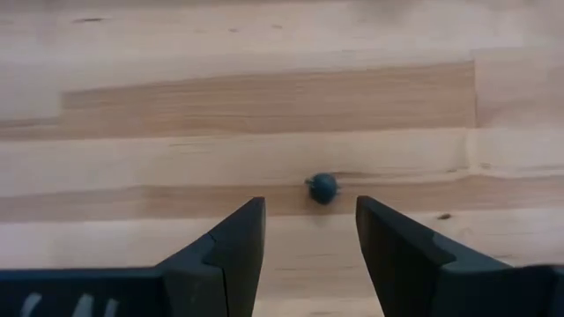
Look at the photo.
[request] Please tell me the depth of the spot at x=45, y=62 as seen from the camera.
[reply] Roughly 161 millimetres from the viewpoint.
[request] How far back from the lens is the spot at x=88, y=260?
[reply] Approximately 154 millimetres.
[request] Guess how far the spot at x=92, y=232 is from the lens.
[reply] It's 155 millimetres away.
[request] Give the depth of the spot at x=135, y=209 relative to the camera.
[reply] 155 millimetres, roughly.
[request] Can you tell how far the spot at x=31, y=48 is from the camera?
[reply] 161 millimetres.
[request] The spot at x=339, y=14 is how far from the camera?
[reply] Around 160 millimetres.
